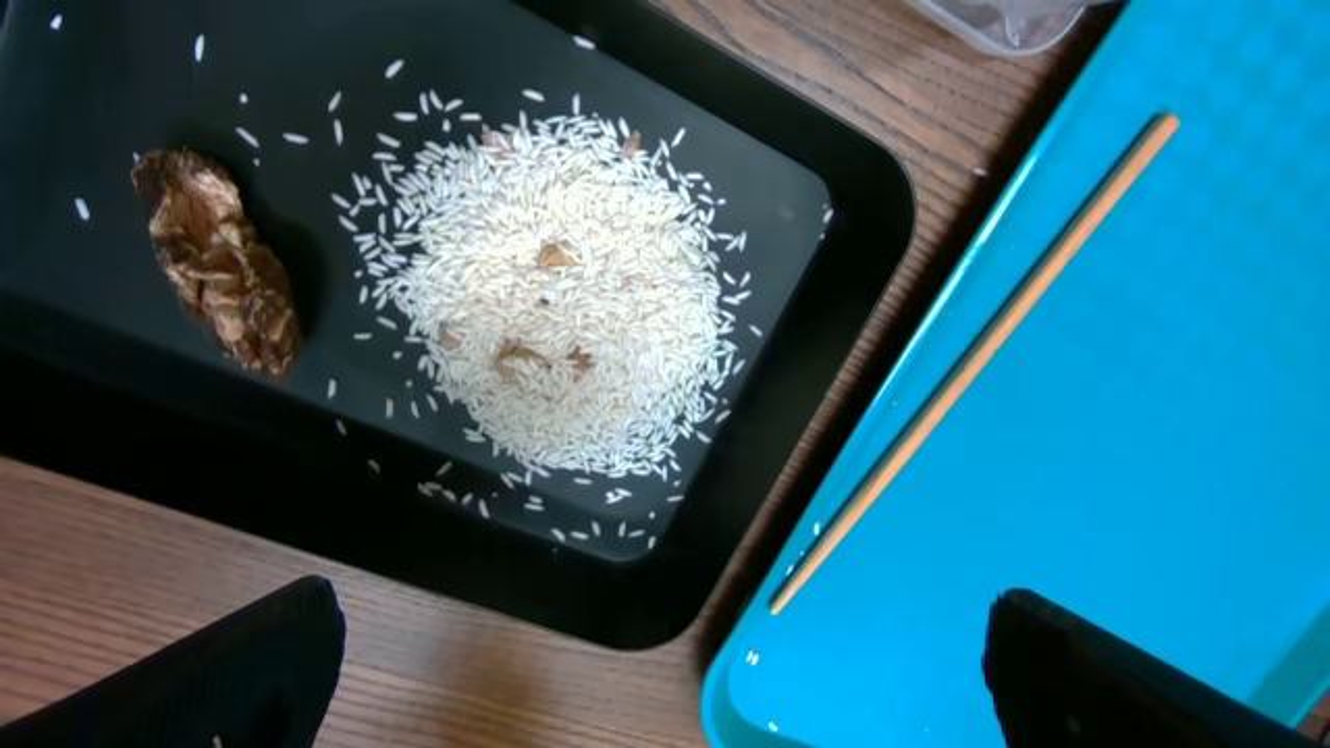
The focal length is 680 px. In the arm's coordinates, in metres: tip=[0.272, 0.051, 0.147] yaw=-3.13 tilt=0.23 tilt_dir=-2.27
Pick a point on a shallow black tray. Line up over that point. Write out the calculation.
Shallow black tray: at (61, 312)
Spot straight below the gripper: (599, 357)
Offset right in the image ≈ -0.169 m
Offset up in the image ≈ 0.017 m
Image right, in the arm's axes = (cos(yaw), sin(yaw)) = (cos(-3.13), sin(-3.13)) = (-1.000, -0.012)
Image up, in the arm's axes = (-sin(yaw), cos(yaw)) = (0.012, -1.000)
Move = offset right × image right + offset up × image up = -0.169 × (-1.000, -0.012) + 0.017 × (0.012, -1.000) = (0.169, -0.015) m
New position = tip + move = (0.272, 0.051) + (0.169, -0.015) = (0.441, 0.036) m
Length of the move = √(0.169² + (-0.015)²) = 0.170 m
Lined up already (within 0.02 m)? 0.170 ≥ 0.02, so no
